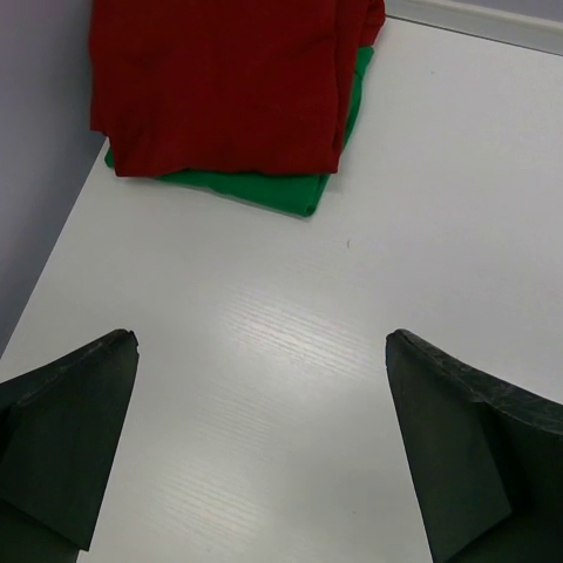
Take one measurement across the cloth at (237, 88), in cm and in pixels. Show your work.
Real size ~ 23.1 cm
Edges: (94, 88), (351, 88)
Apparent size = 351 - 94 = 257 px
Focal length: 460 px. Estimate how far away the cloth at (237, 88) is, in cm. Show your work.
Distance from the camera = focal length * real size / apparent size = 460 * 23.1 / 257 = 41.3 cm
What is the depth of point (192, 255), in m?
0.443
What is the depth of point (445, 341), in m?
0.392
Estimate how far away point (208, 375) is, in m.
0.414
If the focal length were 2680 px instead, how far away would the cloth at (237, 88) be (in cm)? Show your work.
Distance from the camera = focal length * real size / apparent size = 2680 * 23.1 / 257 = 240.9 cm
